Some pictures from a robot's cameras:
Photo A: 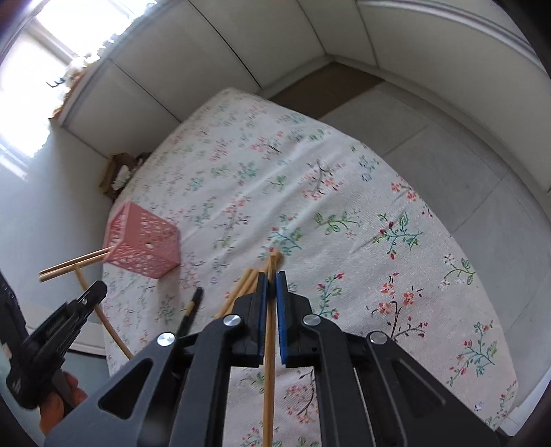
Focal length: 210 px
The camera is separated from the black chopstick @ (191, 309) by 0.23 metres.
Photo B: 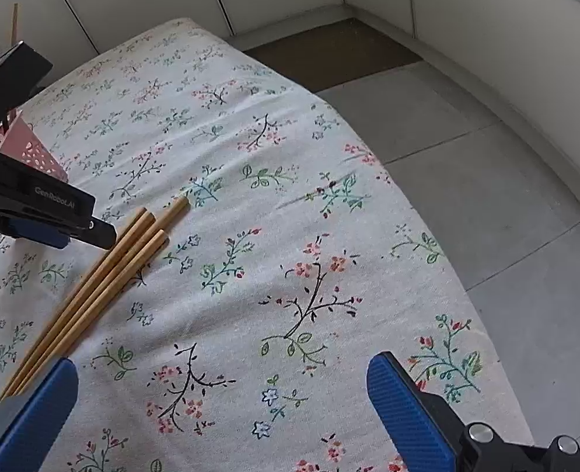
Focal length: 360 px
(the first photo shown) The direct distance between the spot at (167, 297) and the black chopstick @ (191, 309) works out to 0.06 metres.
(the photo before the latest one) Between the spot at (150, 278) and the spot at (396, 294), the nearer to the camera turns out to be the spot at (396, 294).
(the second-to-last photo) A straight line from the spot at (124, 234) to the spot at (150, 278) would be 0.13 metres long.
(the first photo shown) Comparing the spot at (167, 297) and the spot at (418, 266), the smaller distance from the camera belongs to the spot at (418, 266).
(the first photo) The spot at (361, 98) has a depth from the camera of 0.66 metres.
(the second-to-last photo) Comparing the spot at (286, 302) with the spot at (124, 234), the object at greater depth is the spot at (124, 234).
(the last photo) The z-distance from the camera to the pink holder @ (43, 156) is 0.30 metres.
